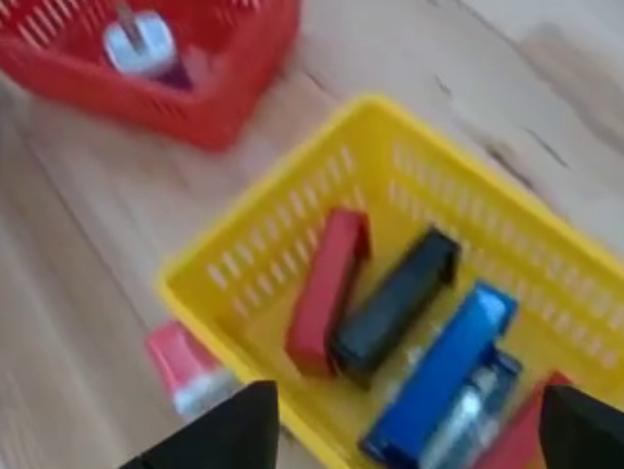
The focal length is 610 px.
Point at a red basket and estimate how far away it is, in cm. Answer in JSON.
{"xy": [27, 8], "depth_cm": 31.9}
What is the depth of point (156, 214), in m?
0.294
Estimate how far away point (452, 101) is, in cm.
30.6
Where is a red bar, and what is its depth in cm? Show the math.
Pixel: (343, 250)
Opposite edges: (305, 373), (351, 210)
Span in the image = √((351 − 305)² + (373 − 210)²) = 169 px
Real span ≈ 6.7 cm
Distance = focal length × real span ÷ span in the image = 610 × 6.7 ÷ 169 = 24.2 cm
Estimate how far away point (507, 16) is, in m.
0.324
